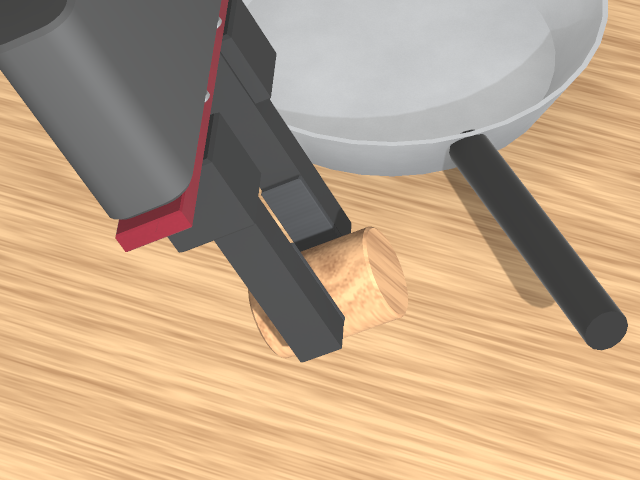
point (409, 49) vs point (217, 61), which is further away
Tell me briefly.
Point (409, 49) is the more distant one.
Could you estimate how far point (578, 312) is from the camera? Tell me briefly.
Close to 1.08 metres.
Which object, point (254, 12) or point (550, 240), has more distance to the camera? Tell me briefly.
My answer is point (254, 12).
Checking: how far is point (326, 94) from my camera right now? Tell me briefly.
The depth is 1.29 metres.
Point (475, 132): less than 0.7 metres from camera? (Y/N)
N
